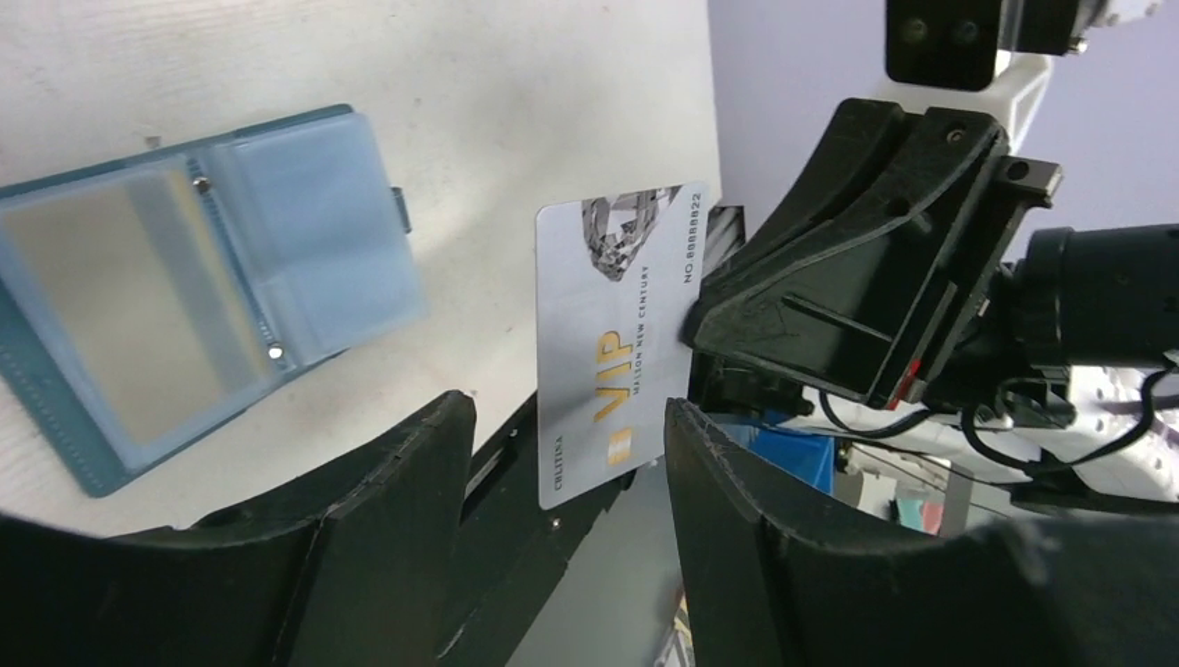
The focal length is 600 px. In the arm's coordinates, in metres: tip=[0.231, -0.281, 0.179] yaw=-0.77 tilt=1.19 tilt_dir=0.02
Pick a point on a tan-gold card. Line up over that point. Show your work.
Tan-gold card: pixel (131, 313)
Where the gripper would land: (534, 404)
Error right in the picture ≈ -0.024 m
Error up in the picture ≈ 0.016 m
Picture right, in the arm's axes = (cos(yaw), sin(yaw)) = (cos(-0.77), sin(-0.77)) = (0.718, -0.696)
Picture up, in the arm's axes = (-sin(yaw), cos(yaw)) = (0.696, 0.718)
Move = error right * picture right + error up * picture up = -0.024 * (0.718, -0.696) + 0.016 * (0.696, 0.718) = (-0.006, 0.028) m
Goal = tip + move = (0.231, -0.281) + (-0.006, 0.028) = (0.225, -0.253) m
Length of the move = sqrt((-0.006)^2 + 0.028^2) = 0.029 m
Lined up before the move (within 0.02 m)? 0.029 >= 0.02, so no
